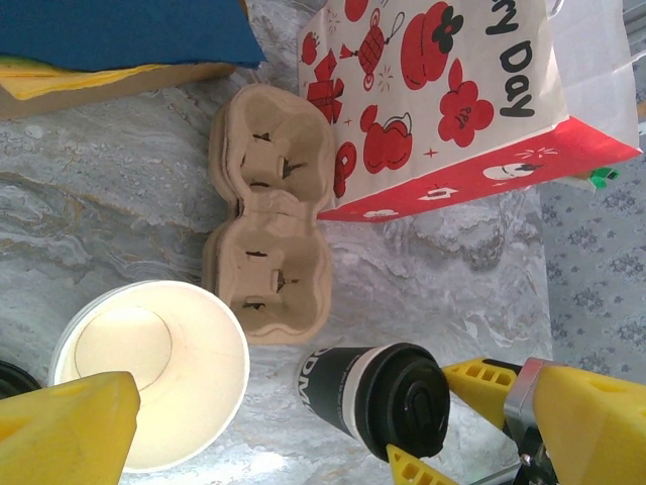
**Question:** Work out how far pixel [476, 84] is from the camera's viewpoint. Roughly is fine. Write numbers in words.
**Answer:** two hundred forty-three millimetres

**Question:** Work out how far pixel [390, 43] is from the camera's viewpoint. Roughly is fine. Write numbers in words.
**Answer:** three hundred eleven millimetres

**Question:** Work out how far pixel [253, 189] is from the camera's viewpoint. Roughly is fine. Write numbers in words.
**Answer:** three hundred thirty-eight millimetres

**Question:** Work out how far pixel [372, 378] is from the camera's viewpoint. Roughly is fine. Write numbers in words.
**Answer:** two hundred ninety-three millimetres

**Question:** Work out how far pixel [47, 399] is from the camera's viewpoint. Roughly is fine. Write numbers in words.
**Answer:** seventy-six millimetres

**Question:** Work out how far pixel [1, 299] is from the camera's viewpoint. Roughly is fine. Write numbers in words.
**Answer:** two hundred sixty-eight millimetres

